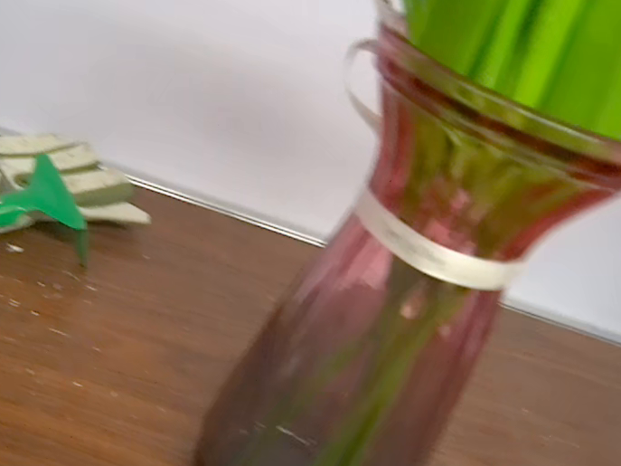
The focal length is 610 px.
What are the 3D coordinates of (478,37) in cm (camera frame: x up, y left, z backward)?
(5.2, -4.6, -20.4)

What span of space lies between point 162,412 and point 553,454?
0.285 meters

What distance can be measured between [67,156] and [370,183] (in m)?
0.329

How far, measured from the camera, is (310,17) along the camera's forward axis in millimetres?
518

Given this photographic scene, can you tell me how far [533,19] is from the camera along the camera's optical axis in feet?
0.678

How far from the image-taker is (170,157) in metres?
0.563

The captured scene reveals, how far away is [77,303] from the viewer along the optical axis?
369 mm

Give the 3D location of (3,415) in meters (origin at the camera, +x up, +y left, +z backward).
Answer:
(-0.087, 0.157, -0.278)

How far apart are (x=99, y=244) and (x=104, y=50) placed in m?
0.177

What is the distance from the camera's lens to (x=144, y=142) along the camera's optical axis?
555 millimetres

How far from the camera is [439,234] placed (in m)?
0.216

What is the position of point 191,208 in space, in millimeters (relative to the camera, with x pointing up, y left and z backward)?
(18, 106, -521)

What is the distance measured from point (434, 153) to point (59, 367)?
23.3 cm

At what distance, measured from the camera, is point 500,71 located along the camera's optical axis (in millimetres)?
212

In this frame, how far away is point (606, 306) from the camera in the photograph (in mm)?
666

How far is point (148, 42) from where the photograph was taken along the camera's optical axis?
20.26 inches
